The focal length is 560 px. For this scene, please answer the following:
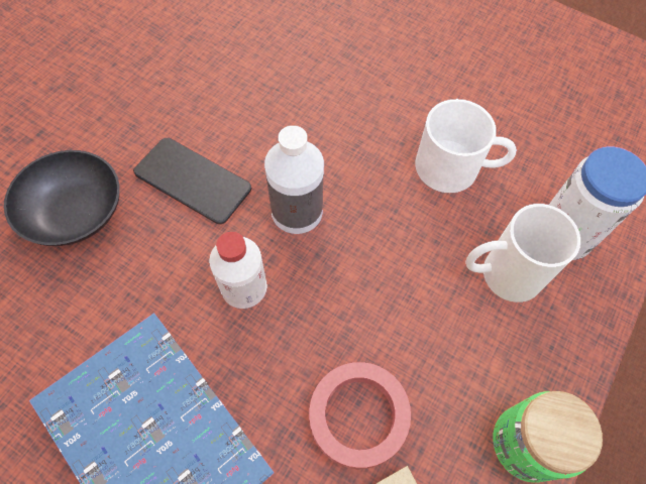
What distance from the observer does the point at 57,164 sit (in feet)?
2.41

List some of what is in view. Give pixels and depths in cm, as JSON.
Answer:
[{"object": "book", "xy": [146, 417], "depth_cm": 59.8}, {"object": "mug", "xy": [539, 242], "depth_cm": 67.8}, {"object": "jar", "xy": [603, 194], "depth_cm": 57.9}]

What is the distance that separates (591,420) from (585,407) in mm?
13

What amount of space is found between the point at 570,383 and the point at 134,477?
49.0 centimetres

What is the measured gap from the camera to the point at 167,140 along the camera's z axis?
772 millimetres

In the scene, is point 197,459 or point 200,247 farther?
point 200,247

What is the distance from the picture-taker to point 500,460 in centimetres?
59.2

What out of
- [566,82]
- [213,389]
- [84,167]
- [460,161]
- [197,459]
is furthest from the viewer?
[566,82]

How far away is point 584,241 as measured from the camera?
25.76 inches

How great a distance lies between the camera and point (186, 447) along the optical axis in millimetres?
585

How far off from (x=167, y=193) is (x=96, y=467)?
33.5 centimetres

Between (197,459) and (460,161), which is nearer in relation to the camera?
(197,459)

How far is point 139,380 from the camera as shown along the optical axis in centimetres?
61.5

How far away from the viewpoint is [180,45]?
86.1 cm

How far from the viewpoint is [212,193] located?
0.74 m

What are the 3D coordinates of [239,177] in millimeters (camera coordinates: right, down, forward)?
(-111, -86, 747)

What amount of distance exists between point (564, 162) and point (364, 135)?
0.29 m

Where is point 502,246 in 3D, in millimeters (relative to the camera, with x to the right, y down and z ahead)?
(200, 5, 611)
